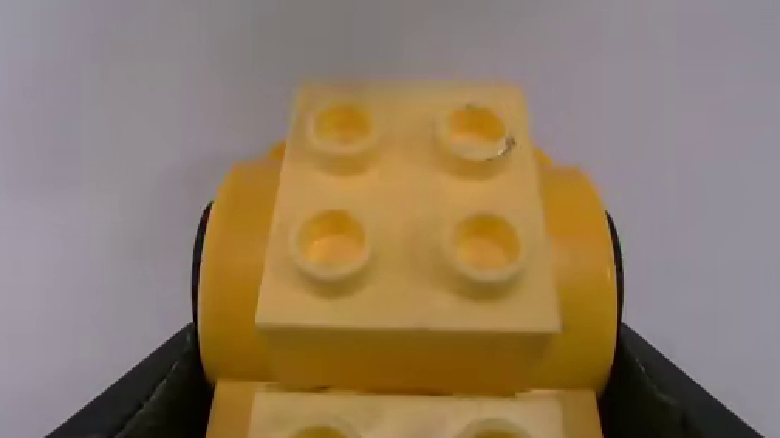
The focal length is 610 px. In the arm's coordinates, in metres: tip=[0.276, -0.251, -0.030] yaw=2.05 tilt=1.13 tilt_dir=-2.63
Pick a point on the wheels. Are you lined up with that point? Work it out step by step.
Wheels: at (242, 277)
Going straight down, the gripper lands at: (395, 361)
Gap right in the image ≈ -0.017 m
Gap up in the image ≈ 0.002 m
Image right, in the arm's axes = (cos(yaw), sin(yaw)) = (cos(2.05), sin(2.05)) = (-0.461, 0.887)
Image up, in the arm's axes = (-sin(yaw), cos(yaw)) = (-0.887, -0.461)
Move = gap right × image right + gap up × image up = -0.017 × (-0.461, 0.887) + 0.002 × (-0.887, -0.461) = (0.006, -0.016) m
Goal = tip + move = (0.276, -0.251) + (0.006, -0.016) = (0.282, -0.267) m
Distance to move = √(0.006² + (-0.016)²) = 0.017 m
Lined up (within 0.02 m)? 0.017 < 0.02, so yes
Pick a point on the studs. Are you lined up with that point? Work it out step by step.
Studs: at (335, 243)
Going straight down, the gripper lands at: (395, 361)
Gap right in the image ≈ -0.004 m
Gap up in the image ≈ 0.002 m
Image right, in the arm's axes = (cos(yaw), sin(yaw)) = (cos(2.05), sin(2.05)) = (-0.461, 0.887)
Image up, in the arm's axes = (-sin(yaw), cos(yaw)) = (-0.887, -0.461)
Move = gap right × image right + gap up × image up = -0.004 × (-0.461, 0.887) + 0.002 × (-0.887, -0.461) = (0.000, -0.004) m
Goal = tip + move = (0.276, -0.251) + (0.000, -0.004) = (0.276, -0.255) m
Distance to move = √(0.000² + (-0.004)²) = 0.004 m
Lined up (within 0.02 m)? 0.004 < 0.02, so yes
